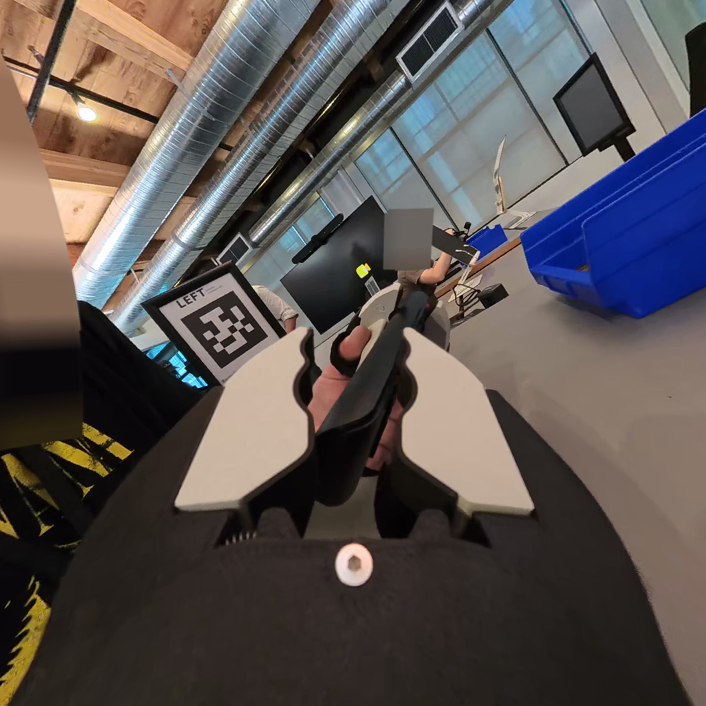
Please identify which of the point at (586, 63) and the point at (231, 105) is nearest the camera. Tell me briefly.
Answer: The point at (586, 63).
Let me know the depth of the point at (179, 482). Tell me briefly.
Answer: 0.07 m.
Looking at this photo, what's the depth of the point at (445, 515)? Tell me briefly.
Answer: Roughly 0.06 m from the viewpoint.
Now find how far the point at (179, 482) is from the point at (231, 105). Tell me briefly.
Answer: Best guess: 3.28 m.
